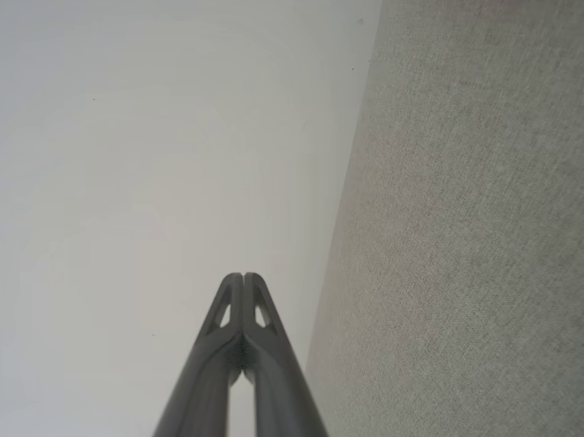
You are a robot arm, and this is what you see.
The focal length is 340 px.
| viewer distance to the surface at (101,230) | 529 millimeters |
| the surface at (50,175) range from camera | 492 millimeters |
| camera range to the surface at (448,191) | 202 millimeters |
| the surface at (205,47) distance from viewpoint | 503 millimeters |
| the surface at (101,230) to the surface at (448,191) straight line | 521 millimeters |
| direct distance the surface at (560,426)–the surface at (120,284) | 595 millimeters |
